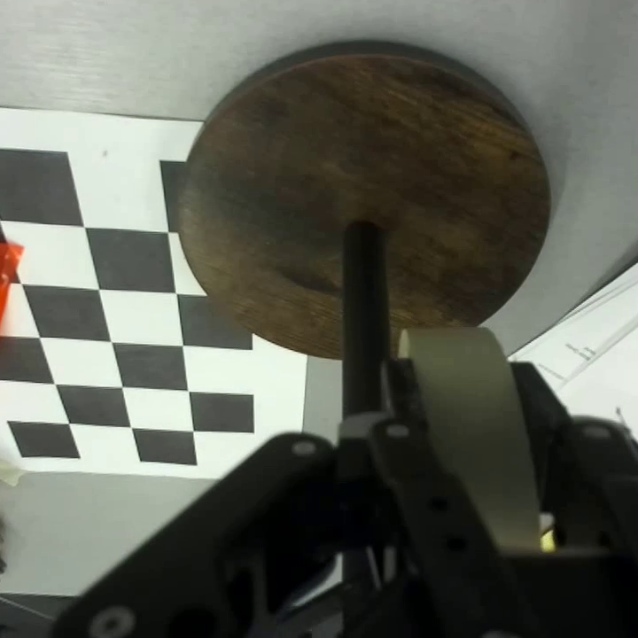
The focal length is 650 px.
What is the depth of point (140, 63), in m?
0.262
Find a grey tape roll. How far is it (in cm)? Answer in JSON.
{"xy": [469, 395], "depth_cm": 16.4}
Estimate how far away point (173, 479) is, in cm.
47.2
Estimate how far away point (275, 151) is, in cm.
27.1
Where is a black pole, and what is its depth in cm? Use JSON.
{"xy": [362, 255], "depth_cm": 27.8}
